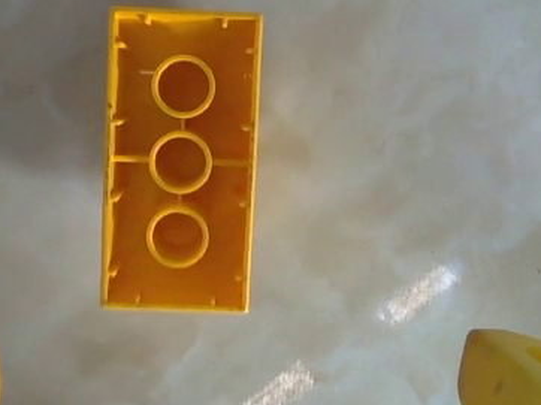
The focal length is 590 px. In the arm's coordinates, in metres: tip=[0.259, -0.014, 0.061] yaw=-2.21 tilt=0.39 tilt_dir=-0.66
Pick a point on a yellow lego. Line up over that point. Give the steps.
Yellow lego: pixel (183, 67)
Spot straight below the gripper: (228, 293)
Gap right in the picture ≈ -0.009 m
Gap up in the picture ≈ 0.048 m
Picture right, in the arm's axes = (cos(yaw), sin(yaw)) = (cos(-2.21), sin(-2.21)) = (-0.597, -0.803)
Picture up, in the arm's axes = (-sin(yaw), cos(yaw)) = (0.803, -0.597)
Move = gap right * picture right + gap up * picture up = -0.009 * (-0.597, -0.803) + 0.048 * (0.803, -0.597) = (0.044, -0.021) m
Target = tip + move = (0.259, -0.014) + (0.044, -0.021) = (0.303, -0.035) m
Length of the move = sqrt(0.044^2 + (-0.021)^2) = 0.049 m
Already lined up (within 0.02 m)? 0.049 >= 0.02, so no
